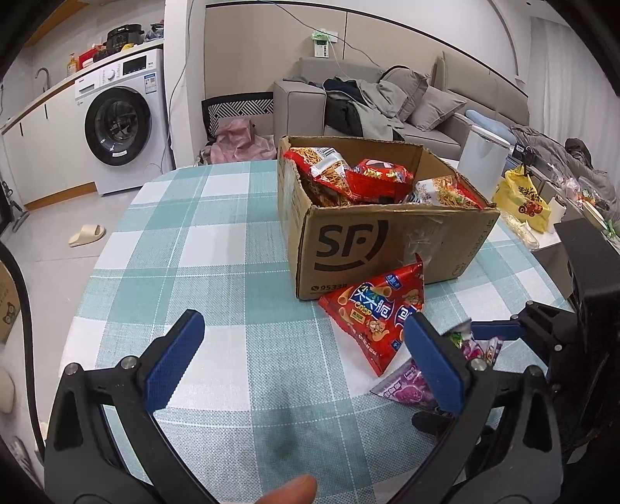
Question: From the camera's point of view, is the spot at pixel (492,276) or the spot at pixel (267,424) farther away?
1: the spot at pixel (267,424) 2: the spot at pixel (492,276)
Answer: 2

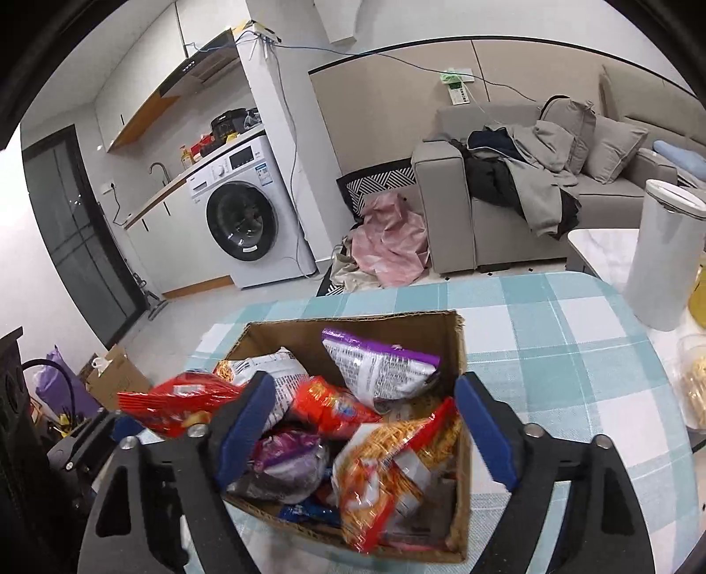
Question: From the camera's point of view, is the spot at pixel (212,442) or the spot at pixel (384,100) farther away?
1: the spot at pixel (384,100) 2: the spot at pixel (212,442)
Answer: 1

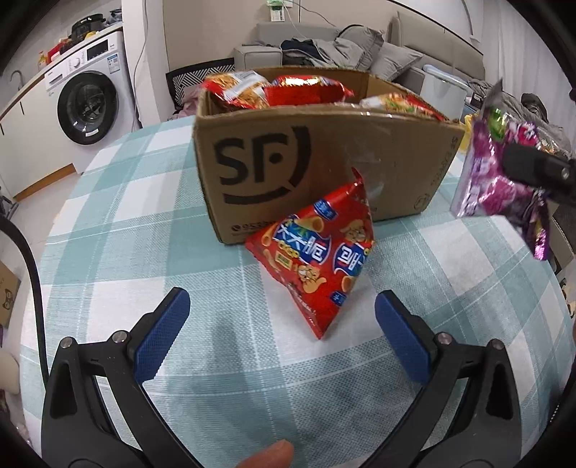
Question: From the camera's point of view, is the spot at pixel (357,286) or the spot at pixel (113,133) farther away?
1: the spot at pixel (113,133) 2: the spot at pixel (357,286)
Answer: 1

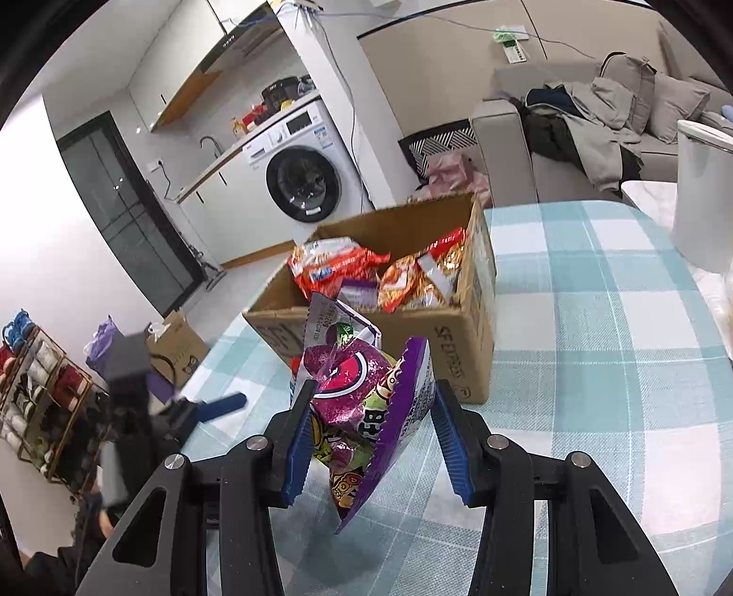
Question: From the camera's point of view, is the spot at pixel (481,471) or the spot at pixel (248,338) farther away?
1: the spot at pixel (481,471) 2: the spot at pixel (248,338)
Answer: 2

